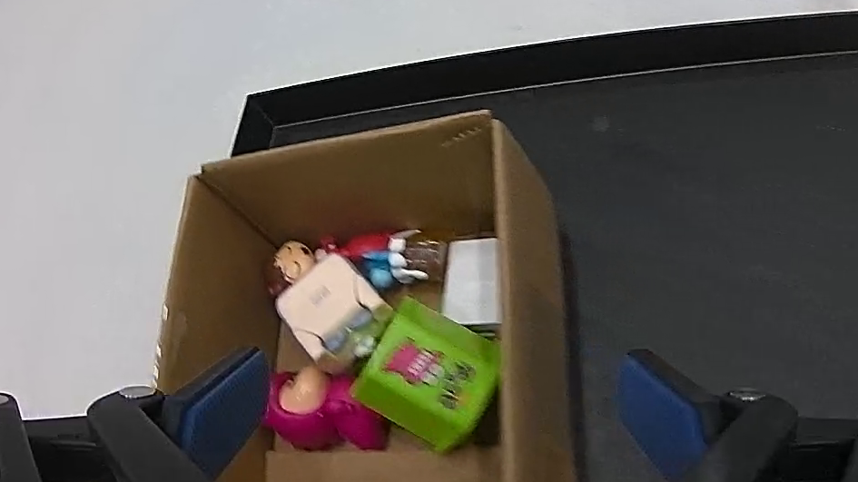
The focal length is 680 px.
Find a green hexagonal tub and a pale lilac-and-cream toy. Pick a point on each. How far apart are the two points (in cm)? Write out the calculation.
Green hexagonal tub: pixel (428, 391), depth ≈ 27.2 cm
Pale lilac-and-cream toy: pixel (332, 309), depth ≈ 30.3 cm
Offset across the image ≈ 5.3 cm
Depth offset = 30.3 − 27.2 = 3.1 cm
Total distance = √(offset across the image² + depth offset²) = √(5.3² + 3.1²) = 6.1 cm
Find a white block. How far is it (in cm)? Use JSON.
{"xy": [473, 291], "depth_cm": 30.8}
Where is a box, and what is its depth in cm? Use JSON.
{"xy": [527, 323], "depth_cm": 26.0}
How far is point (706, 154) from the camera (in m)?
0.353
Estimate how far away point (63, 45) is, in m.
0.593
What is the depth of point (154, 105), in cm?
50.1
